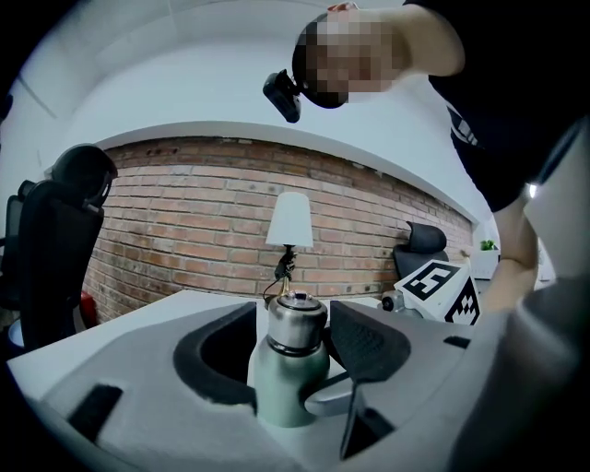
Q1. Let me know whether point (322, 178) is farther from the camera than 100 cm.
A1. No

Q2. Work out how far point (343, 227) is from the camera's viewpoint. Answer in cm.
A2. 64.7 cm

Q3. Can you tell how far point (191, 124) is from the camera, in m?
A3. 0.436 m

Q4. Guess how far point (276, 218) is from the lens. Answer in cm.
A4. 44.0 cm

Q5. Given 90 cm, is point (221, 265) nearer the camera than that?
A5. Yes

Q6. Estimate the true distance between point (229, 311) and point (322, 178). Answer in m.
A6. 0.695 m

